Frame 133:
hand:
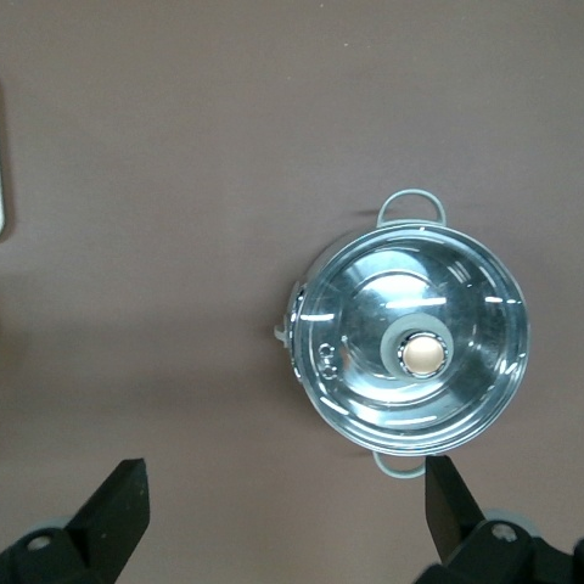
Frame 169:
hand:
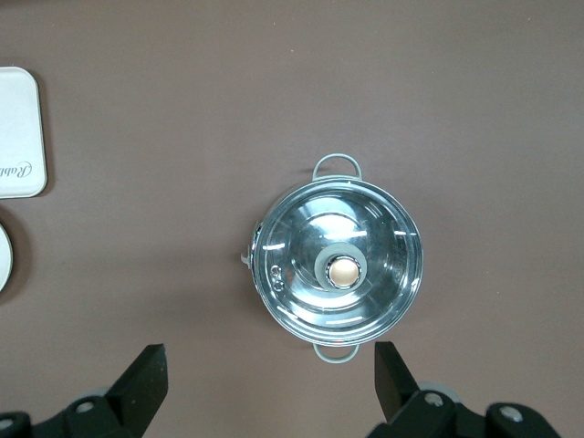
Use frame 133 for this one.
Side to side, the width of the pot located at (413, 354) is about 252 mm.
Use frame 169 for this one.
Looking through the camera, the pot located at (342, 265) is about 452 mm away.
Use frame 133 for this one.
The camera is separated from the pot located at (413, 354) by 435 mm.
